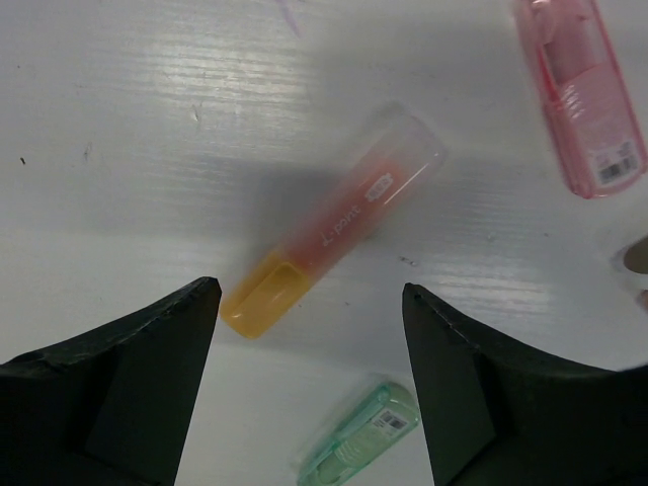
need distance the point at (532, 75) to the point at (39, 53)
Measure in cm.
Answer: 18.7 cm
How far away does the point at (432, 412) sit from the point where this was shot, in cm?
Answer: 10.8 cm
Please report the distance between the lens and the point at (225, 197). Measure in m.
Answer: 0.169 m
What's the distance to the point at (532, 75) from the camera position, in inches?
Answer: 5.8 in
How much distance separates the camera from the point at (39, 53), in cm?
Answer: 15.0 cm
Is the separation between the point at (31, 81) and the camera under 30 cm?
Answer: yep
